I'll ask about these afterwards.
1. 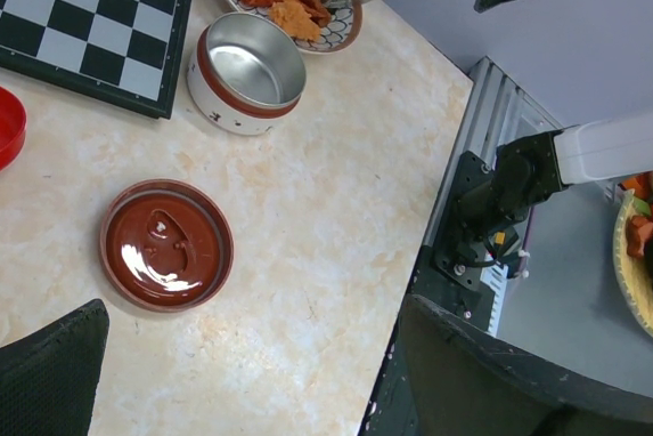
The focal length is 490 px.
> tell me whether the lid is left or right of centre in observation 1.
left
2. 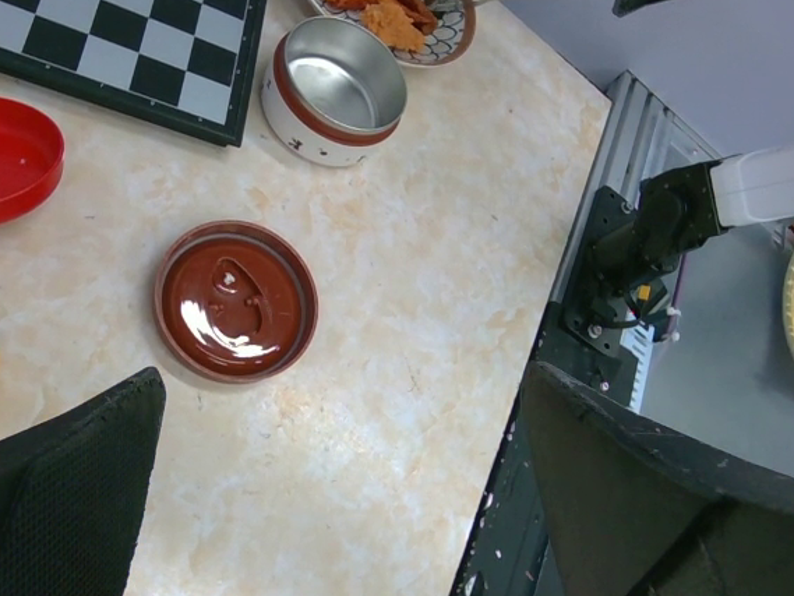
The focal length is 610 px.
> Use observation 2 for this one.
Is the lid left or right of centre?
left
